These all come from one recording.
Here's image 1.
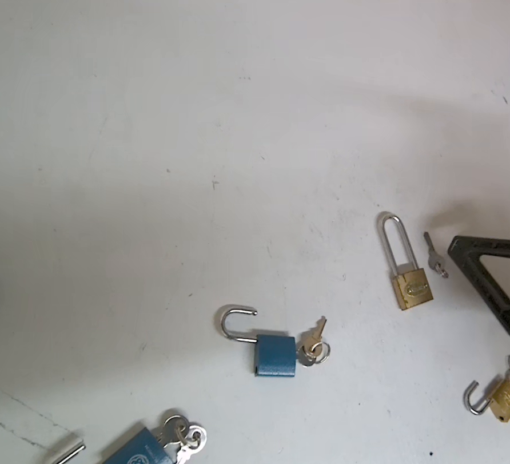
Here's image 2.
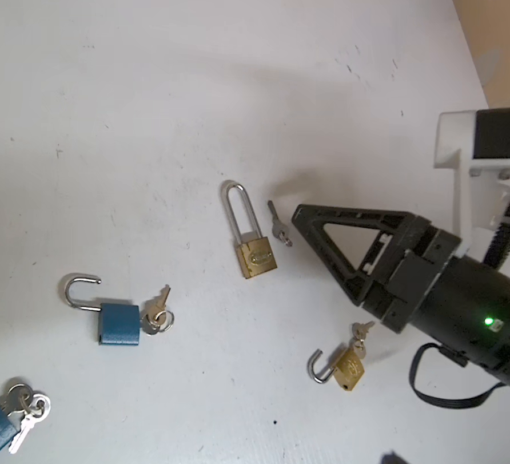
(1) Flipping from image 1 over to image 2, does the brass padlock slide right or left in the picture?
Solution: left
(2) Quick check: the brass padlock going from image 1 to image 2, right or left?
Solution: left
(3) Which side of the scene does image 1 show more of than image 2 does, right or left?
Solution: left
